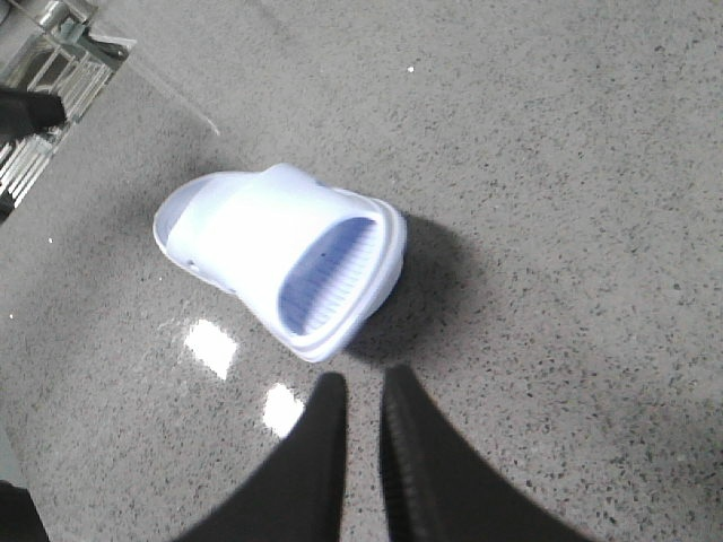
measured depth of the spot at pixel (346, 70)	50.3 cm
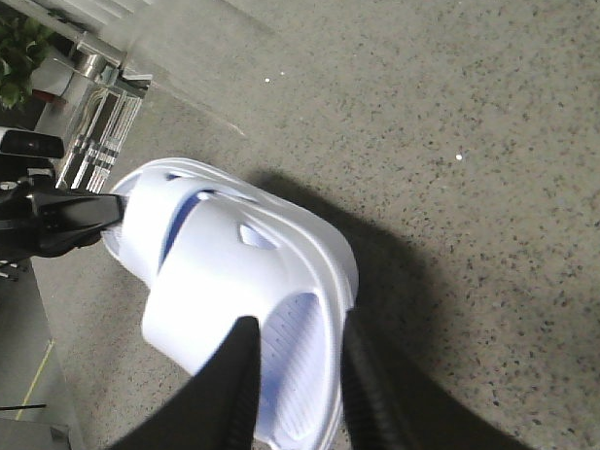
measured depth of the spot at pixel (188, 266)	26.6 cm
